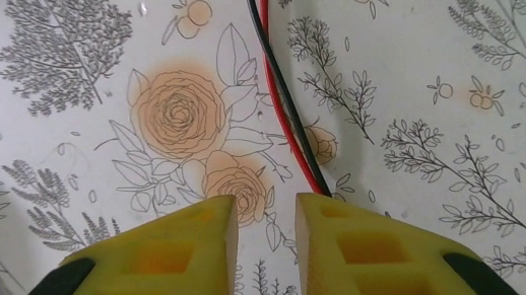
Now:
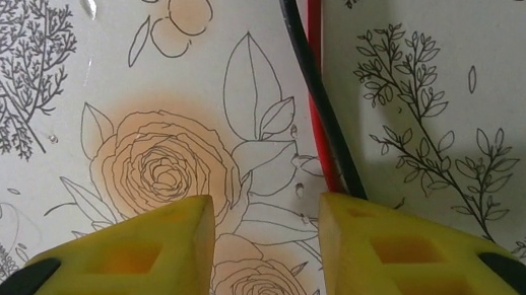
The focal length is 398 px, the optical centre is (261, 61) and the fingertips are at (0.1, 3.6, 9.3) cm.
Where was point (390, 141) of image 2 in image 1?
[308, 81]
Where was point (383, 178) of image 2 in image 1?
[307, 105]
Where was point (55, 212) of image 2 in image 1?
[102, 146]
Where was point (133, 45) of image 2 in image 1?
[166, 32]
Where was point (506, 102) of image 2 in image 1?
[365, 55]
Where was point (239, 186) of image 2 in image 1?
[224, 116]
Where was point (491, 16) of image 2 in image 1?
[352, 11]
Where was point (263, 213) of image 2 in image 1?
[238, 133]
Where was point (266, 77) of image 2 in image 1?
[240, 47]
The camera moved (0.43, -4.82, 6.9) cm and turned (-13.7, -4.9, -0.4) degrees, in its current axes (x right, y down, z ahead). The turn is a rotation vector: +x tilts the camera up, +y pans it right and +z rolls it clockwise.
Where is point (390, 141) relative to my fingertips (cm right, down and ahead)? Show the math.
In image 1: (308, 81)
Lens distortion: small
Without the rotation = (308, 81) rotated by (13.7, 4.9, 0.4) degrees = (344, -15)
Parallax in y = -15 − 141 = -156 px
Pixels from centre = -15 − 61 = -76 px
Depth = (focal length × move down − pixels from centre × move ahead) ÷ parallax = (398 × (-4.82) − (-76) × 6.9) ÷ (-156) = (-1918.36 − (-524.4)) ÷ (-156) = -1393.96 ÷ (-156) = 8.9 cm
Right of the camera = (x − centre x) × depth ÷ focal length = (390 − 261) × 8.9 ÷ 398 = 2.9 cm
Down from the camera = (y − centre y) × depth ÷ focal length = (141 − 61) × 8.9 ÷ 398 = 1.8 cm
From the fingertips = (right, down, depth) − fingertips = (2.9, 1.8, 8.9) − (0.1, 3.6, 9.3) = (2.8, -1.8, -0.4) cm
Between the fingers? maybe
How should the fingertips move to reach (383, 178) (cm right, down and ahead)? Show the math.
In image 1: (307, 105)
Lens distortion: small
Without the rotation = (307, 105) rotated by (13.7, 4.9, 0.4) degrees = (342, 10)
Parallax in y = 10 − 178 = -168 px
Pixels from centre = 10 − 61 = -51 px
Depth = (focal length × move down − pixels from centre × move ahead) ÷ parallax = (398 × (-4.82) − (-51) × 6.9) ÷ (-168) = (-1918.36 − (-351.9)) ÷ (-168) = -1566.46 ÷ (-168) = 9.3 cm
Right of the camera = (x − centre x) × depth ÷ focal length = (383 − 261) × 9.3 ÷ 398 = 2.9 cm
Down from the camera = (y − centre y) × depth ÷ focal length = (178 − 61) × 9.3 ÷ 398 = 2.7 cm
From the fingertips = (right, down, depth) − fingertips = (2.9, 2.7, 9.3) − (0.1, 3.6, 9.3) = (2.8, -0.9, 0.0) cm
Between the fingers? maybe
